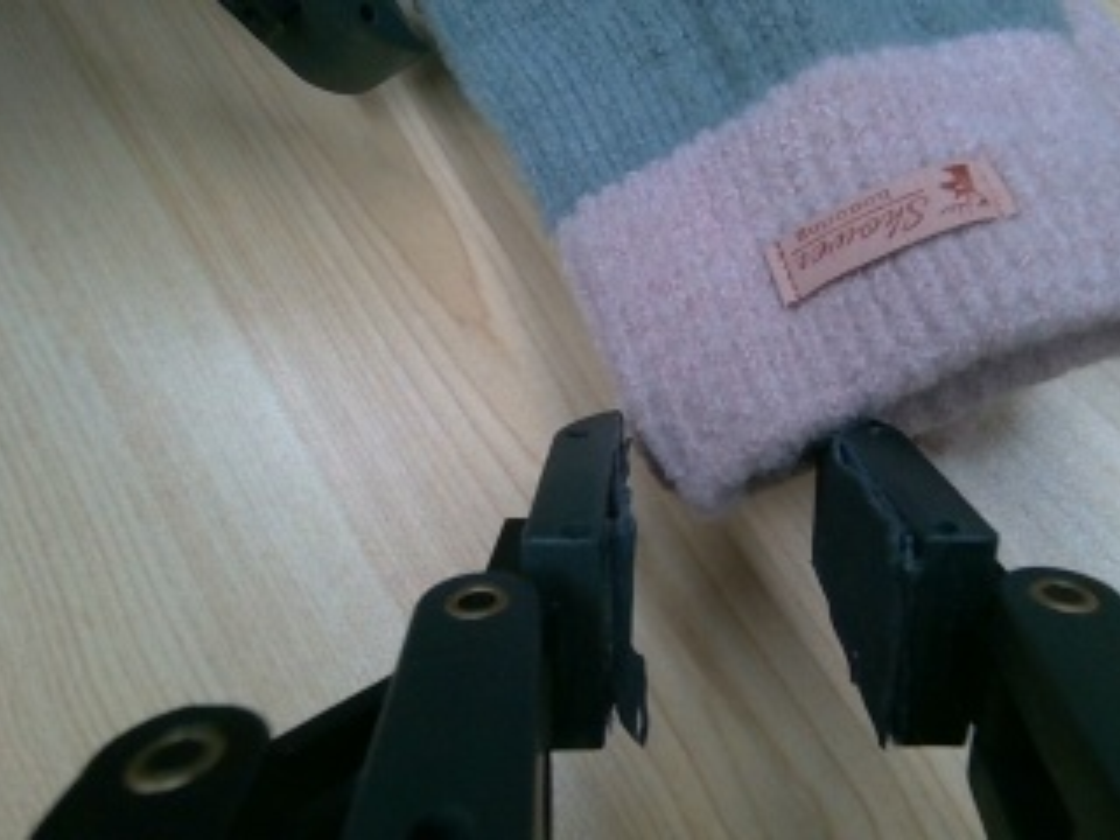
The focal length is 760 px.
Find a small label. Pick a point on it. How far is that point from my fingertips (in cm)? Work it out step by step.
Where the fingertips would meet: pixel (716, 478), depth ≈ 11.2 cm
Small label: pixel (890, 225), depth ≈ 10.1 cm
Ahead = object depth − fingertip depth = 10.1 − 11.2 = -1.1 cm
Right of the fingertips ≈ 2.2 cm
Down from the fingertips ≈ -3.4 cm
Distance = √(ahead² + right² + down²) = √((-1.1)² + 2.2² + (-3.4)²) = 4.2 cm
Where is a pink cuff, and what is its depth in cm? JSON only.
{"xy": [894, 278], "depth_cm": 10.0}
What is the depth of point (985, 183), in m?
0.100
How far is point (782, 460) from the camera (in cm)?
9.5
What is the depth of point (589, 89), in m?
0.123
